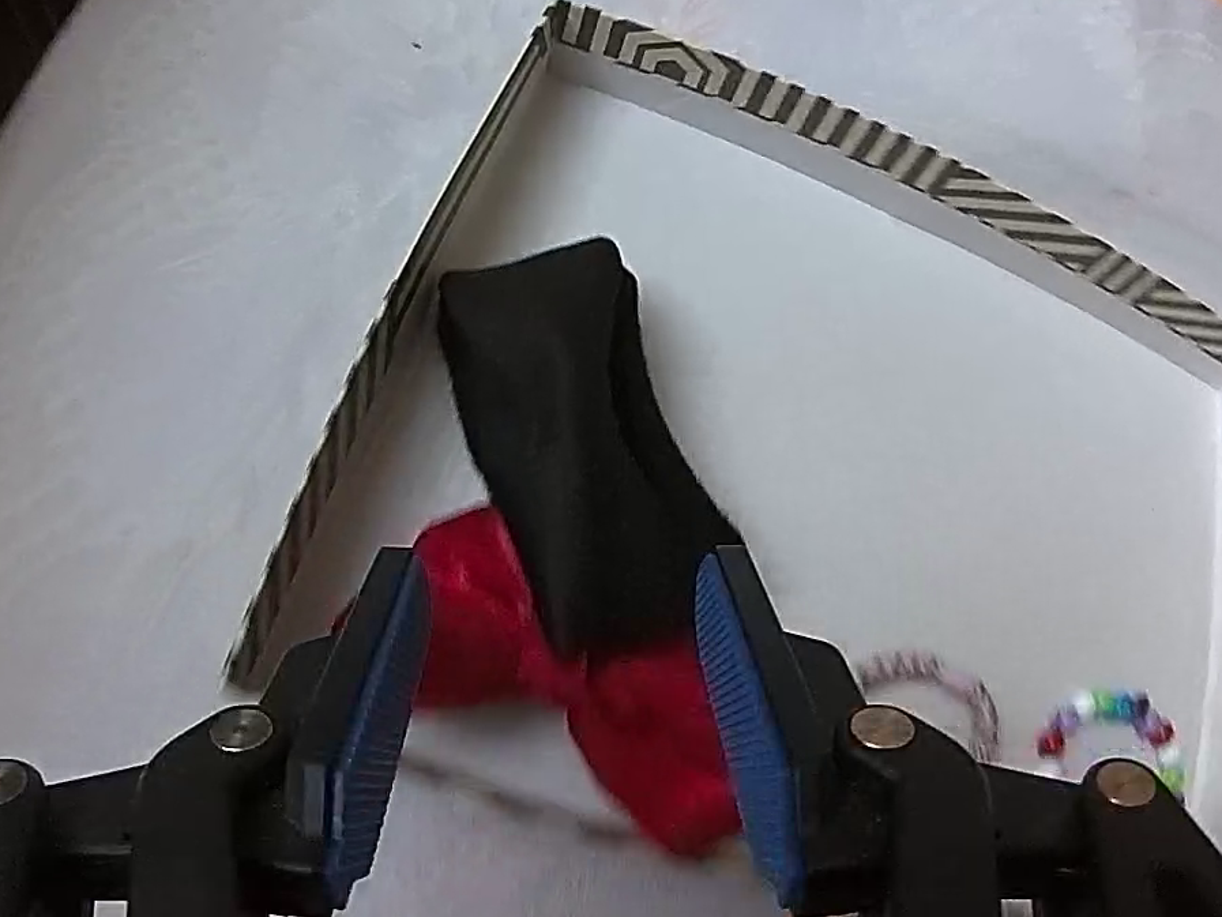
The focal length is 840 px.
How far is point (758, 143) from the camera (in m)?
0.28
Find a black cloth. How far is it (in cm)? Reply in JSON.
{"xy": [606, 513], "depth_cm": 18.6}
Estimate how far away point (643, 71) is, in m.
0.27
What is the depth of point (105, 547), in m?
0.20
